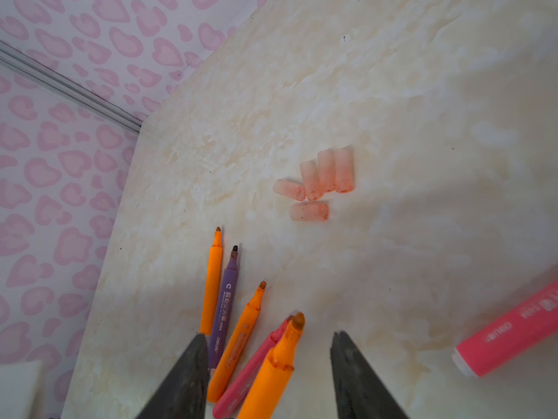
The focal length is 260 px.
To point right at the orange pen at x=274, y=376, I need to shift 0.4 centimeters to the right and 4.0 centimeters down.
The purple pen at x=227, y=286 is positioned to the gripper's left.
The distance from the camera to the orange pen at x=274, y=376 comes out to 12.5 centimeters.
